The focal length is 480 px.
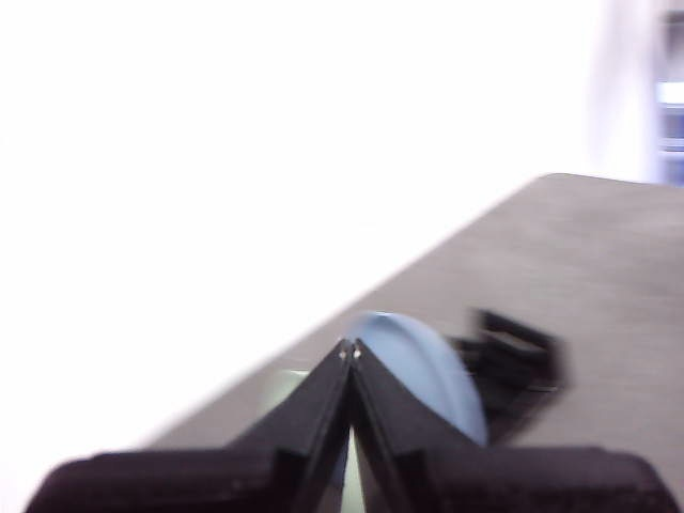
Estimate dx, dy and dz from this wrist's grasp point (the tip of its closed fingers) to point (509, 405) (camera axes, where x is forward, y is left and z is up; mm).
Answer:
(448, -190, -150)

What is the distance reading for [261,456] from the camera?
5.7cm

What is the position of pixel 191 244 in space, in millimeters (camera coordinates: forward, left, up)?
(717, 234, 20)

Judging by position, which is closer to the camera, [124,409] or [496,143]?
[124,409]

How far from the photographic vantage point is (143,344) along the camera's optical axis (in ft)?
2.330

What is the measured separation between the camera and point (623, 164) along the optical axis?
4.450 ft

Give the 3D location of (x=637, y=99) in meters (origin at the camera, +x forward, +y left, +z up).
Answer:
(1.324, -0.781, 0.429)

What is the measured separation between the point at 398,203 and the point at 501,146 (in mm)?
300

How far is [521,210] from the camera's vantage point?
3.366ft

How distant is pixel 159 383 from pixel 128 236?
232 mm

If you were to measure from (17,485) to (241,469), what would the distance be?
2.620 feet

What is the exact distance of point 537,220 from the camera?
3.180ft

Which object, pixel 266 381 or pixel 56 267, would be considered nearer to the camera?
pixel 56 267

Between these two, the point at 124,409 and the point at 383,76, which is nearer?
the point at 124,409

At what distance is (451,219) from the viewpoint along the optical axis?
1.020 meters

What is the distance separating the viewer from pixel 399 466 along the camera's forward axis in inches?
2.76

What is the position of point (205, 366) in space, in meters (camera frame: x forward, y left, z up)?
(0.777, 0.231, -0.174)

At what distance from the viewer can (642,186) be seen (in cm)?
95.8

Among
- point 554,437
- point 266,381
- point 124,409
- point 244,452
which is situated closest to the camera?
point 244,452

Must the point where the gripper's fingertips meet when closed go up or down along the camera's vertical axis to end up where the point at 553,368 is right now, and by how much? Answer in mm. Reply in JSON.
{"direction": "down", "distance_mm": 105}

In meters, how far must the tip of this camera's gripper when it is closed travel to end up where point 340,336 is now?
0.718

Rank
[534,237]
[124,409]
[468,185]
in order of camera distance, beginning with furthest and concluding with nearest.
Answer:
1. [468,185]
2. [534,237]
3. [124,409]

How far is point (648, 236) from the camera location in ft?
2.682

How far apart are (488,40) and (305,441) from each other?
39.99 inches

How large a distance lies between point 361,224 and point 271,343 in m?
0.266

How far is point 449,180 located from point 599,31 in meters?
0.561

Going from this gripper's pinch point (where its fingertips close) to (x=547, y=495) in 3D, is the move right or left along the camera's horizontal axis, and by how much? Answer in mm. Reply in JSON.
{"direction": "right", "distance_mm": 21}
